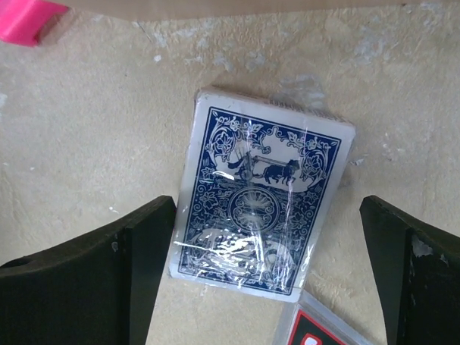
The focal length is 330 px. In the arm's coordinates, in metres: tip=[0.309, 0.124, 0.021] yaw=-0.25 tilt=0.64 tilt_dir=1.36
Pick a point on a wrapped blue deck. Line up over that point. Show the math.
Wrapped blue deck: pixel (262, 202)
Going straight down, the gripper lands at: (267, 202)
Offset right in the image: about -0.002 m
Offset up in the image: about 0.004 m
Image right, in the arm's axes = (cos(yaw), sin(yaw)) = (cos(-0.25), sin(-0.25)) = (0.969, -0.247)
Image up, in the arm's axes = (-sin(yaw), cos(yaw)) = (0.247, 0.969)
Move = offset right * image right + offset up * image up = -0.002 * (0.969, -0.247) + 0.004 * (0.247, 0.969) = (-0.001, 0.004) m
New position = tip + move = (0.309, 0.124) + (-0.001, 0.004) = (0.308, 0.128) m
Distance to move = sqrt((-0.001)^2 + 0.004^2) = 0.004 m
Lined up before moving (within 0.02 m)? 0.004 < 0.02, so yes
